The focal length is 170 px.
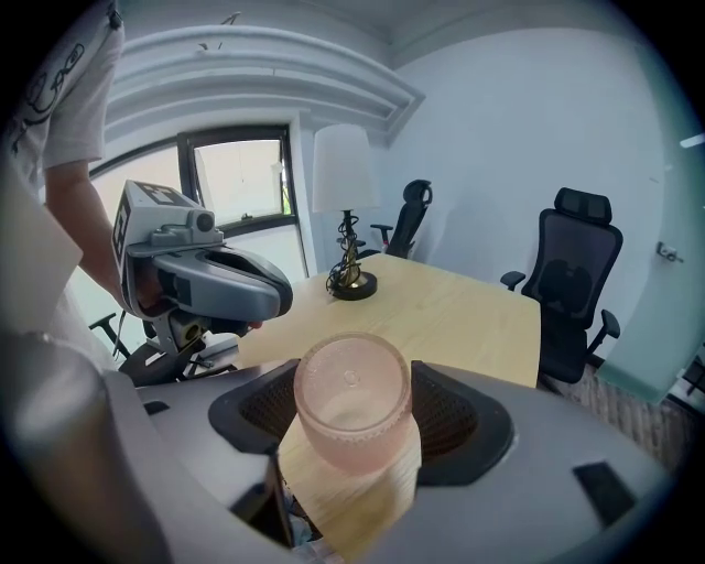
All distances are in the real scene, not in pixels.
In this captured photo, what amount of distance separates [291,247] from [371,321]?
4.926 ft

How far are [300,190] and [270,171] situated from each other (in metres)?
0.45

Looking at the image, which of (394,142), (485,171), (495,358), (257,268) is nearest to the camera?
(257,268)

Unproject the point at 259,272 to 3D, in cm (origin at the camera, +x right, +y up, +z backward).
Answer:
(-7.6, 0.7, -12.5)

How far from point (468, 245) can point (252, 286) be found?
1579 millimetres

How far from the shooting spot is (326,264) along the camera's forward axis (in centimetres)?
156.1

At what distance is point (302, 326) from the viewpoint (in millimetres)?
336

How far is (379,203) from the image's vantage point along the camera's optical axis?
0.33m

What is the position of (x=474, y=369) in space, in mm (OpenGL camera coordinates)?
(185, -134, -205)

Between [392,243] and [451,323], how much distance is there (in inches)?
36.71

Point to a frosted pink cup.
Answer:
[353, 388]

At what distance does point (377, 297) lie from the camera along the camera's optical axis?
411mm

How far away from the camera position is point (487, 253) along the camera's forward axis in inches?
44.60

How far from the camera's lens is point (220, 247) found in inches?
5.99

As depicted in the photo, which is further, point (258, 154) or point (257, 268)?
point (258, 154)

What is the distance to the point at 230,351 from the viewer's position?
115.2 centimetres

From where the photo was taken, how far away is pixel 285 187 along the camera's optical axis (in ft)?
4.64

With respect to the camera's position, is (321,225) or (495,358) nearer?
(495,358)
